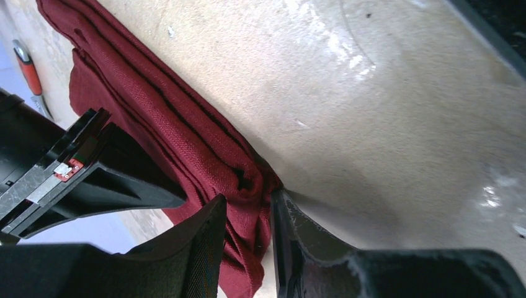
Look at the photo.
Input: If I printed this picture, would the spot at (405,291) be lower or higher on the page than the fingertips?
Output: lower
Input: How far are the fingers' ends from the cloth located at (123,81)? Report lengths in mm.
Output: approx. 121 millimeters
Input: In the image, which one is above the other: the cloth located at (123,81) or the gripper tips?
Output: the cloth located at (123,81)
